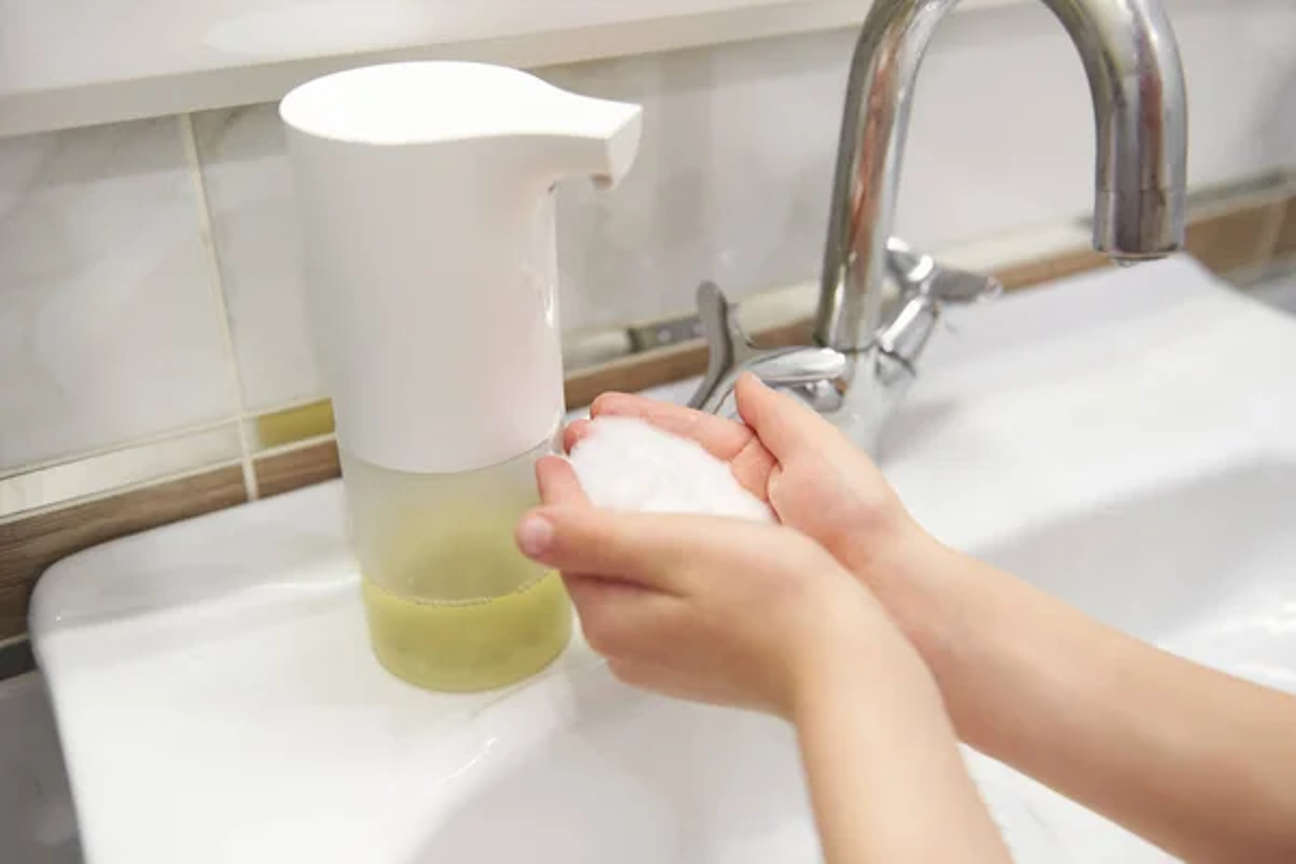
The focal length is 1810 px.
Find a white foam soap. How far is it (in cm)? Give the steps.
Position in the image: (657, 471)
Opposite edges: (573, 448), (772, 513)
Apparent span = sqrt((772 - 573)^2 + (513 - 448)^2) = 209 px
Actual span ≈ 6.4 cm
Distance = focal length * actual span / apparent span = 1810 * 6.4 / 209 = 55.4 cm
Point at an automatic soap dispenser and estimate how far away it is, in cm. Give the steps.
Position in the image: (446, 340)
Opposite edges: (437, 63), (454, 685)
Apparent span = sqrt((454 - 437)^2 + (685 - 63)^2) = 622 px
Actual span ≈ 18.0 cm
Distance = focal length * actual span / apparent span = 1810 * 18.0 / 622 = 52.4 cm
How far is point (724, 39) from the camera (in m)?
0.645
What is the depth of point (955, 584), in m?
0.561
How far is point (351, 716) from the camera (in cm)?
57.9
